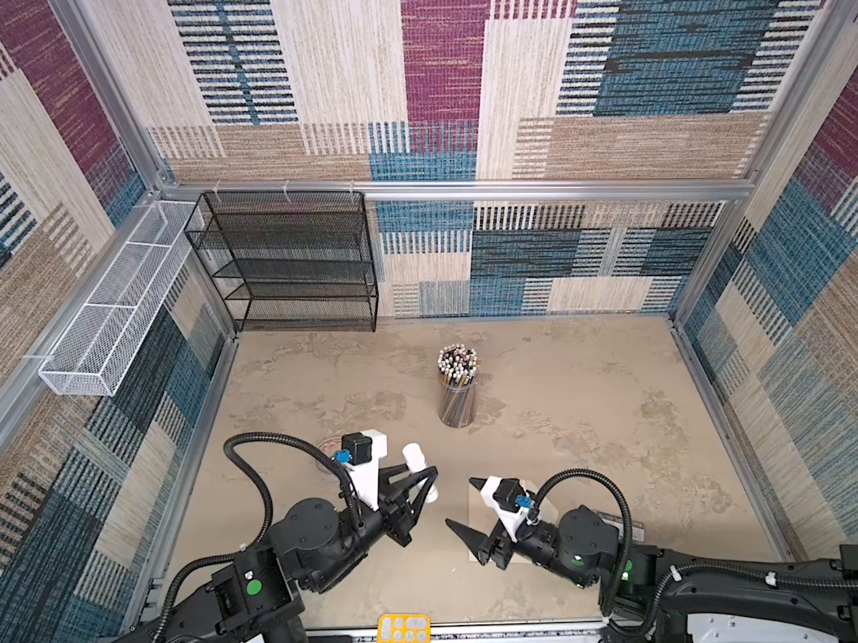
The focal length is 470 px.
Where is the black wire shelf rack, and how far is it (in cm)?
(274, 261), 111.1 cm
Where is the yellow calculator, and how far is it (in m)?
(403, 642), 0.756 m
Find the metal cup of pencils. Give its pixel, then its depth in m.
(457, 364), 0.890 m
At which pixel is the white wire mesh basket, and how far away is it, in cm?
(90, 357), 71.3 cm
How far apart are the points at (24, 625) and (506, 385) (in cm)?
92.0
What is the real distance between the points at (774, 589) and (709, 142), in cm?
81.4
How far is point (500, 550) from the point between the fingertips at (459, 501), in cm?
10.7
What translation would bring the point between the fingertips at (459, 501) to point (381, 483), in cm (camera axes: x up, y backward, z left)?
5.3, 10.6, 10.5
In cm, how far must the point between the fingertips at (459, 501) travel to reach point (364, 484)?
19.8
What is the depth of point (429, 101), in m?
0.84
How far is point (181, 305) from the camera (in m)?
1.05
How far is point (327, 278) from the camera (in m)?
1.16
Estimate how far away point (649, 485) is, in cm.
93.5
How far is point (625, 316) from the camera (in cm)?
125.8
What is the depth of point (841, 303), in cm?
76.3
